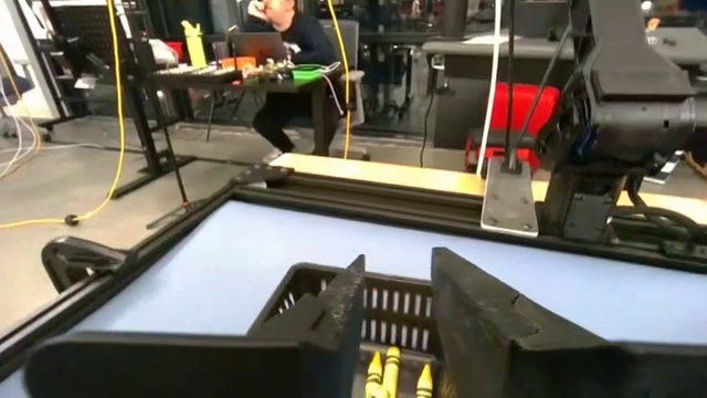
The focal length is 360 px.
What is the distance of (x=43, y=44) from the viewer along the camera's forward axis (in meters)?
3.134

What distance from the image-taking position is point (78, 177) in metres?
2.550

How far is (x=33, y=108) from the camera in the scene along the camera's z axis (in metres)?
3.338

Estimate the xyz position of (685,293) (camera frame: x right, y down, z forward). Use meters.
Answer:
(0.249, 0.069, 0.268)

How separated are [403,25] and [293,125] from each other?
1.338m

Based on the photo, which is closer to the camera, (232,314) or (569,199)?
(232,314)

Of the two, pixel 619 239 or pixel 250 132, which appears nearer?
pixel 619 239

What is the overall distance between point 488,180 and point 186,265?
332mm

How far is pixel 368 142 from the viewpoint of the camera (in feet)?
9.892

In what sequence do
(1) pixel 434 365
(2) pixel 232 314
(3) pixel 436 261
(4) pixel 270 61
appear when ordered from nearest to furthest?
(3) pixel 436 261 → (1) pixel 434 365 → (2) pixel 232 314 → (4) pixel 270 61

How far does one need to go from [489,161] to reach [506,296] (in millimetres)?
420

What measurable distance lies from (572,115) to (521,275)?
0.133 metres

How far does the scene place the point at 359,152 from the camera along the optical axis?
279.0cm

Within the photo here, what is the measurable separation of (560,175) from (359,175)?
0.235 meters

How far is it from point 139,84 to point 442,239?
2053 mm

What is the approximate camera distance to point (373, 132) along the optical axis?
324.1cm

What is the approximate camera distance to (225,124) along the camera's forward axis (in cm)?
365.9

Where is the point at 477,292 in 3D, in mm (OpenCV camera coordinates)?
(25, 19, 74)

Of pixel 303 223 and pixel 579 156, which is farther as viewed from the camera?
pixel 303 223

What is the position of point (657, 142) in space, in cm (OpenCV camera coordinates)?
(21.8, -4.4, 25.6)

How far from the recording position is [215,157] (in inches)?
112.98

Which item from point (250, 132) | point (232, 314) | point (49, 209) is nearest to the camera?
point (232, 314)

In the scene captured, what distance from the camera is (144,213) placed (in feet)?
6.823
